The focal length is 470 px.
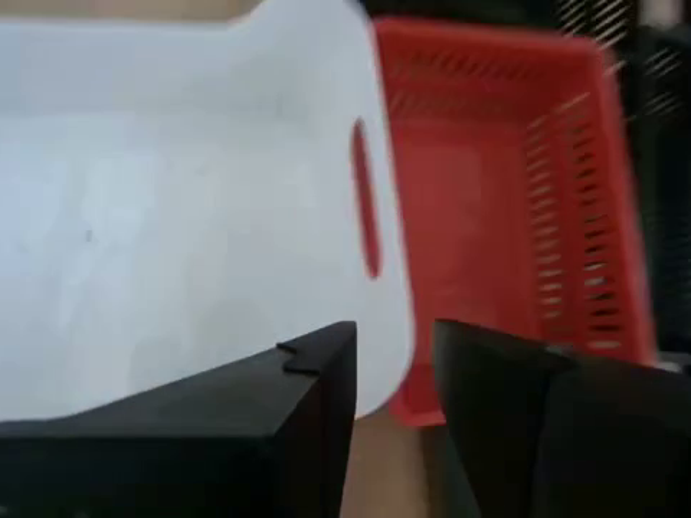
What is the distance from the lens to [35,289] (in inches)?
7.46

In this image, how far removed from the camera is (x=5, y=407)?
0.590 ft

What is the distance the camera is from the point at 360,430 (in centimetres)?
21.5

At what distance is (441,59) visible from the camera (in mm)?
209

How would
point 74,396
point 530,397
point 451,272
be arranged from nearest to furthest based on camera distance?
point 530,397 < point 74,396 < point 451,272

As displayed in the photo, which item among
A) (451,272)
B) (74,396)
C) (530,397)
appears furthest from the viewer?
(451,272)

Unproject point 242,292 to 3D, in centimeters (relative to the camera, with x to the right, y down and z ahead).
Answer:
(-4.7, 1.5, 21.1)

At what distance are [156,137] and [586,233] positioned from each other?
0.674 feet

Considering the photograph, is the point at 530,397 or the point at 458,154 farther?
the point at 458,154

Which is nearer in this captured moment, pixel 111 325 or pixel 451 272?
pixel 111 325

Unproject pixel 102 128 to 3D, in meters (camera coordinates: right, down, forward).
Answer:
(-0.107, -0.058, 0.206)

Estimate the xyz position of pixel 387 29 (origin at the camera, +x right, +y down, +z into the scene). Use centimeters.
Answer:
(1.7, -9.4, 19.1)

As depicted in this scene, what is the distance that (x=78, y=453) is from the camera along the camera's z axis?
0.037 metres

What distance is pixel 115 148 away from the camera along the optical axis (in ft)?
0.677

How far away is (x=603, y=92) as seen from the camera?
8.39 inches

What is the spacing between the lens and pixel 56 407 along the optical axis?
0.606 feet

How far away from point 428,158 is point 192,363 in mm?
154

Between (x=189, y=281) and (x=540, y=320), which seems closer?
(x=189, y=281)

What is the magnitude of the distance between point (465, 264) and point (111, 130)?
181 millimetres

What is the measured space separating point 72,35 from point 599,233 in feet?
0.832

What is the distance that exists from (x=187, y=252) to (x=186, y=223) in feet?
0.043

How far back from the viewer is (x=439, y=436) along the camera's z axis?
0.225 meters

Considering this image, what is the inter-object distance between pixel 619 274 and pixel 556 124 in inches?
3.38
